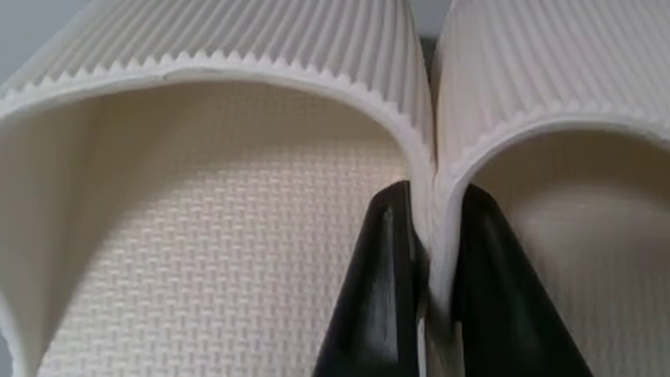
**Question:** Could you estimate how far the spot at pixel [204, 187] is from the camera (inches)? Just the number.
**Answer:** 9.3

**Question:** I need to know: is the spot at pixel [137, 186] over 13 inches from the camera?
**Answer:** no

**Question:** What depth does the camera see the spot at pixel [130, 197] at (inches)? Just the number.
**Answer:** 8.9

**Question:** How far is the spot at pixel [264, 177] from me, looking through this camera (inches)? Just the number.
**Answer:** 9.3

